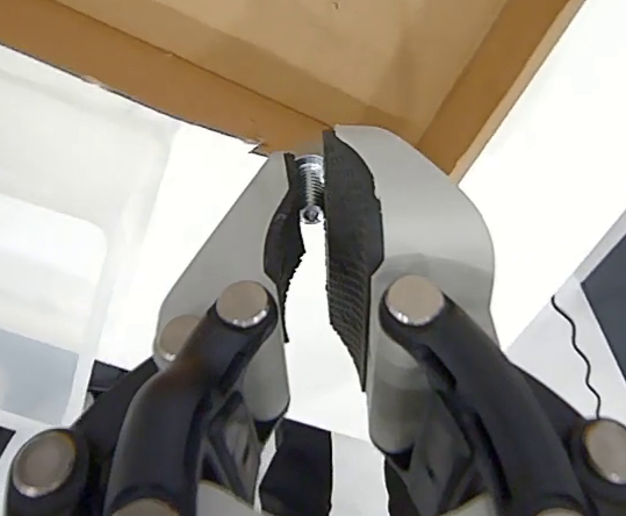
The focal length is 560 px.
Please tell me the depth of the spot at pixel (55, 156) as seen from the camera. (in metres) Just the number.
0.370

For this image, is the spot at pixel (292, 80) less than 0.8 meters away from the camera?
yes

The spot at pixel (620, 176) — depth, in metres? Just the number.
0.341

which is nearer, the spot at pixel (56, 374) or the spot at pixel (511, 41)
spot at pixel (511, 41)

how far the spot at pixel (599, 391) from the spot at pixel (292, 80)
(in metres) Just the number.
1.521

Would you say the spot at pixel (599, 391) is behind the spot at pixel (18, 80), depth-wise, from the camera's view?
yes

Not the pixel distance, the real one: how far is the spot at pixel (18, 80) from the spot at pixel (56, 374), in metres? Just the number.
0.213

